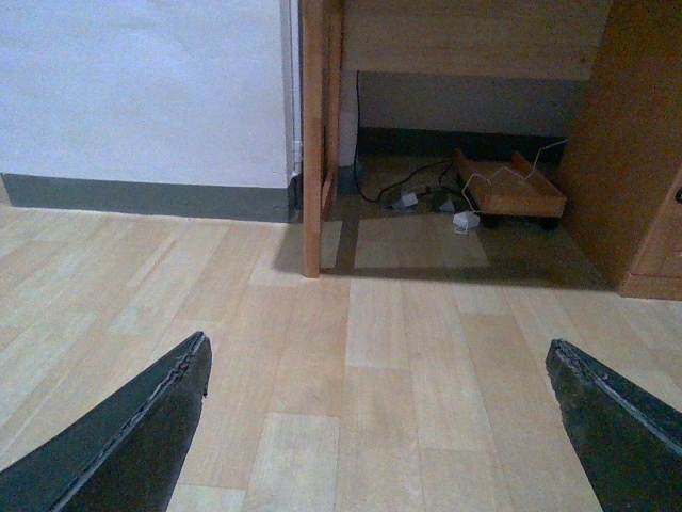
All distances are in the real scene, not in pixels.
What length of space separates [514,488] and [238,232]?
3.047 ft

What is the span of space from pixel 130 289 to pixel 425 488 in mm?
754

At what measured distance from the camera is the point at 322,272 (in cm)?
105.7

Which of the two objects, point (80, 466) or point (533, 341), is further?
point (533, 341)

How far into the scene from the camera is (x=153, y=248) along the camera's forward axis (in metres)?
1.133

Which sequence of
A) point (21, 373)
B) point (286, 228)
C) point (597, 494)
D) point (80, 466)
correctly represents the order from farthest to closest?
1. point (286, 228)
2. point (21, 373)
3. point (597, 494)
4. point (80, 466)

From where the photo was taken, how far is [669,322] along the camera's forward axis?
942 millimetres

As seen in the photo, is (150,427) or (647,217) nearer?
(150,427)

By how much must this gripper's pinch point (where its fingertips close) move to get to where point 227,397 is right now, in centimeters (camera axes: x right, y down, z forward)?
(-20.0, 20.7, 61.3)

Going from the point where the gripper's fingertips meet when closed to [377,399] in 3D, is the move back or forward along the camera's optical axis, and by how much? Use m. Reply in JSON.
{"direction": "forward", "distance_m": 0.622}

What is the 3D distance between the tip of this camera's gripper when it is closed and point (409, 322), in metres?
0.821

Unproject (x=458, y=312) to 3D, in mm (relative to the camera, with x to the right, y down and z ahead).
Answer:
(261, 111, 942)

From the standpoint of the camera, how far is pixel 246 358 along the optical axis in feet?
2.620

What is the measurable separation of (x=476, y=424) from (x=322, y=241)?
659 mm

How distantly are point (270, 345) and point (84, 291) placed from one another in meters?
0.468

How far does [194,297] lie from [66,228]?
54.6cm

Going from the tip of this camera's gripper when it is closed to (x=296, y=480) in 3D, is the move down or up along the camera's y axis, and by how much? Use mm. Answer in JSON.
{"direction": "down", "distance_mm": 285}

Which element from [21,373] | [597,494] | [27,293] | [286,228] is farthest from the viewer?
[286,228]

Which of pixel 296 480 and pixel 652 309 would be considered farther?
pixel 652 309

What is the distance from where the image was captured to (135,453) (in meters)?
0.071

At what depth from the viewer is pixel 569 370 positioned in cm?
9.1

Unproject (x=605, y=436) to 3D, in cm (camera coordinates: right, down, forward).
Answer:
(5.1, 3.4, 8.2)

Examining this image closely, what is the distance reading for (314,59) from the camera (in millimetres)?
785

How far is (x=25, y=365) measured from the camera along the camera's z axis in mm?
765

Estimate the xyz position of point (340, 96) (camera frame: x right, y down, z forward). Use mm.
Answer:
(-1, -483, 1240)

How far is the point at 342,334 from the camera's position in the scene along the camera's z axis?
86.7cm

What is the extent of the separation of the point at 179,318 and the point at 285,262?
307 millimetres
